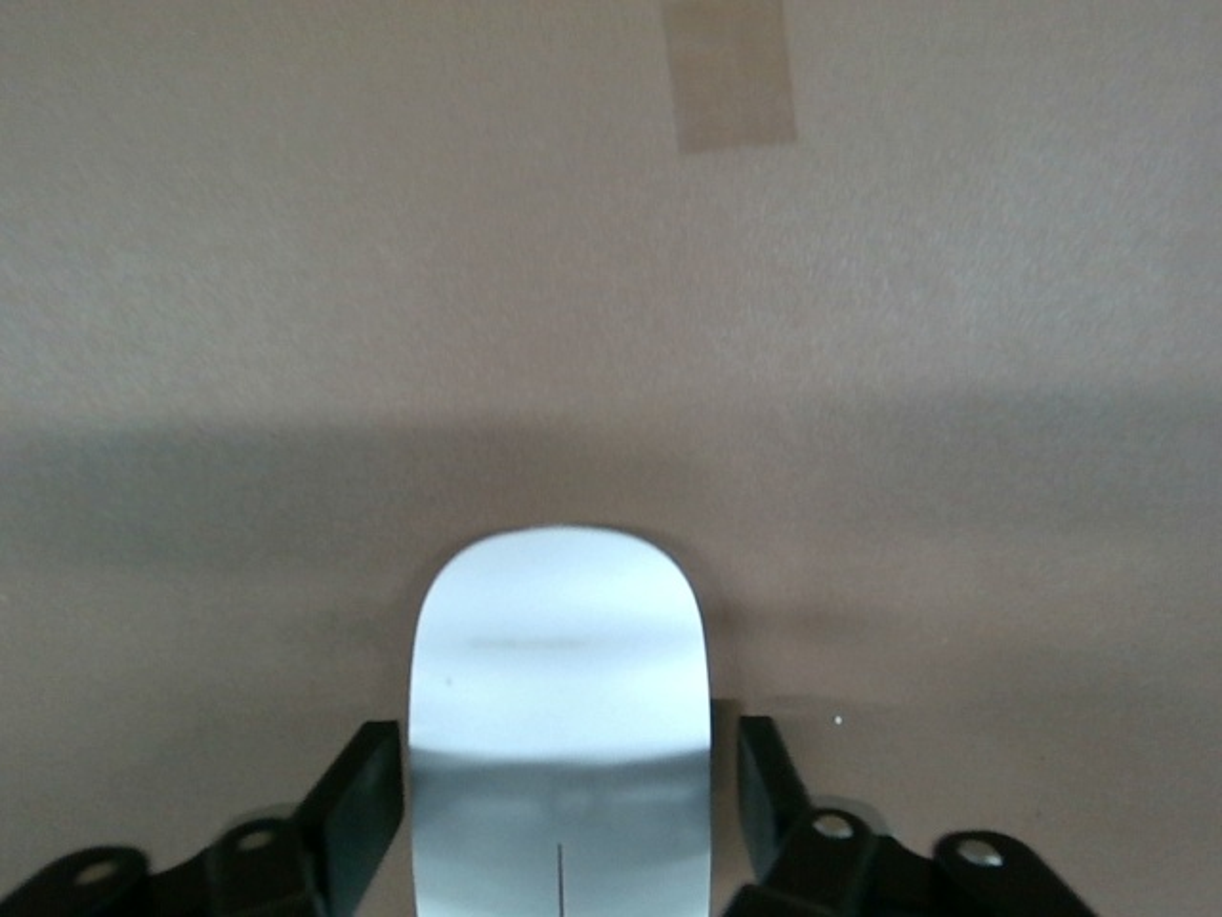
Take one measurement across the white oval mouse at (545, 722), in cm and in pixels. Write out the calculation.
Physical size ≈ 5.8 cm
Edges: (409, 722), (709, 722)
Size in pixels = 709 − 409 = 300 px
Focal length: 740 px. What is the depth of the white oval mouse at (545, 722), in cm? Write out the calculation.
Depth = focal length × physical size ÷ size in pixels = 740 × 5.8 ÷ 300 = 14.3 cm
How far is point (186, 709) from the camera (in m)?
0.156
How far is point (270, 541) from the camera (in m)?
0.153
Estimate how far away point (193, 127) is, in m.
0.145
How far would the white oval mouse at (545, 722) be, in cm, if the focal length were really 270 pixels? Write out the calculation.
Depth = focal length × physical size ÷ size in pixels = 270 × 5.8 ÷ 300 = 5.2 cm
